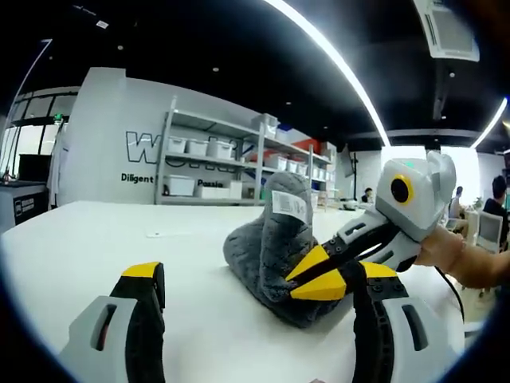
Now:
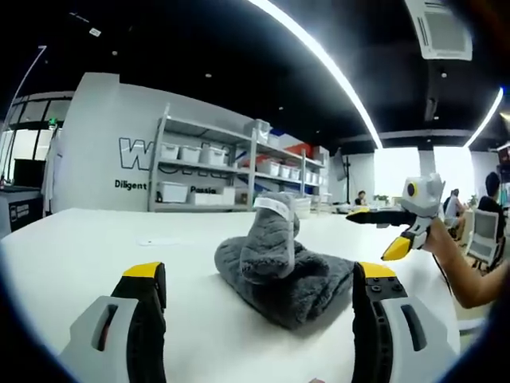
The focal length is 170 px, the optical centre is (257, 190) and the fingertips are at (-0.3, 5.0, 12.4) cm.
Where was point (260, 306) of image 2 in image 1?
[270, 303]
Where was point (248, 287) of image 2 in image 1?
[257, 282]
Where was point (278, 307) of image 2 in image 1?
[287, 304]
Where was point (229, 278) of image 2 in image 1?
[238, 271]
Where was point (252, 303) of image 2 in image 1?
[261, 299]
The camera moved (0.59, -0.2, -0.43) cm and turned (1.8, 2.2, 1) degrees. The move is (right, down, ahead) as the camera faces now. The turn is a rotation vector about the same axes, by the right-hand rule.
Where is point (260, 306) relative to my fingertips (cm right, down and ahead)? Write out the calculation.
Same point in image 1: (270, 303)
Lens distortion: too large to triangulate
Depth by eye ≈ 15.7 cm
Right of the camera ≈ 0.3 cm
Down from the camera ≈ 13.0 cm
From the fingertips = (right, down, depth) - fingertips = (0.3, 13.0, 15.7) - (-0.3, 5.0, 12.4) = (0.6, 8.0, 3.3) cm
Is that point where the fingertips would close? no
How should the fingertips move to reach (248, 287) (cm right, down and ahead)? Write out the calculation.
Same point in image 1: (257, 282)
Lens distortion: too large to triangulate
Depth by eye ≈ 18.1 cm
Right of the camera ≈ -1.2 cm
Down from the camera ≈ 11.7 cm
From the fingertips = (right, down, depth) - fingertips = (-1.2, 11.7, 18.1) - (-0.3, 5.0, 12.4) = (-0.9, 6.7, 5.7) cm
Is that point where the fingertips would close? no
